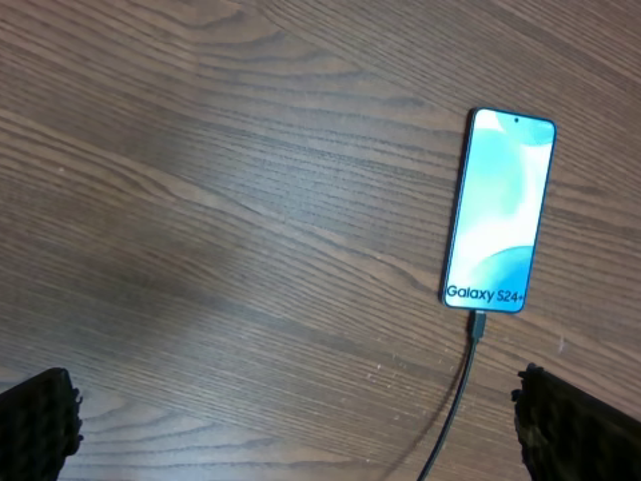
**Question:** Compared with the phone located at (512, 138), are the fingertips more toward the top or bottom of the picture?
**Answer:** Bottom

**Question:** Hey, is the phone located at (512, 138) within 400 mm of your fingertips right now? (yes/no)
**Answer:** Yes

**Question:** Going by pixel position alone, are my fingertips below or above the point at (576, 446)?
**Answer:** Above

